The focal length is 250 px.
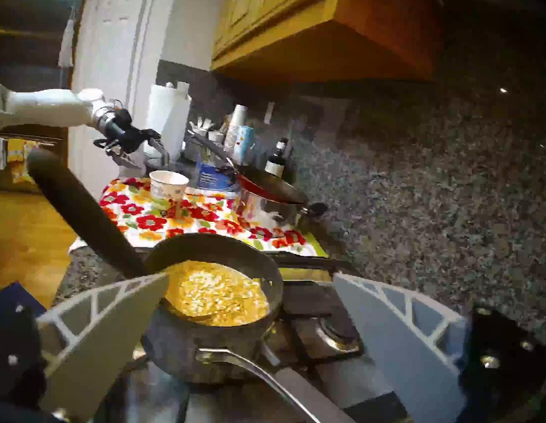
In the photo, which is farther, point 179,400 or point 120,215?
point 120,215

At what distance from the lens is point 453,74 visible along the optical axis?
1.417ft

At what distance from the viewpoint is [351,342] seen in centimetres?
34.7

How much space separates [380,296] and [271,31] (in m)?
0.699

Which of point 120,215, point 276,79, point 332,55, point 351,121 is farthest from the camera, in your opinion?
point 276,79

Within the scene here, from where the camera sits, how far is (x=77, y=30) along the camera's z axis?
4.908ft

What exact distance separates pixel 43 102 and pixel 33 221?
5.782 ft

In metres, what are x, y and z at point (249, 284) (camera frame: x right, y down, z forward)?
(-0.029, 0.095, 0.311)

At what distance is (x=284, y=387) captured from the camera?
0.161 m

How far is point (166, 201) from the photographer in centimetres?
54.2

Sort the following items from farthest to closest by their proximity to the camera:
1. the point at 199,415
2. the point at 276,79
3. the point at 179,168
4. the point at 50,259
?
the point at 50,259
the point at 276,79
the point at 179,168
the point at 199,415

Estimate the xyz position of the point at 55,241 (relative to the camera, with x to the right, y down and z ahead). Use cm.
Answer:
(-157.2, 22.3, 148.9)

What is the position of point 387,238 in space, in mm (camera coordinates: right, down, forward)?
(261, 61, 556)

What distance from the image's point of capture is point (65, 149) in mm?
1846

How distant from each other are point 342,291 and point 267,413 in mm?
217

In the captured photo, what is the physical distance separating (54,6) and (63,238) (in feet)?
6.273

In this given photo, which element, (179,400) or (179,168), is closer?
(179,400)

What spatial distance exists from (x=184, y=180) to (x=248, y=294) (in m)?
0.384

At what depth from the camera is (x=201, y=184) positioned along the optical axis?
76.4 cm

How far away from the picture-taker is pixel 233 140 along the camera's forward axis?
120.2 centimetres

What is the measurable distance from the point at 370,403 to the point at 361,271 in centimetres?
37.5

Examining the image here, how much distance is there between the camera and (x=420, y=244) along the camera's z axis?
1.581 ft

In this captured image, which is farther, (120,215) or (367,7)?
(120,215)
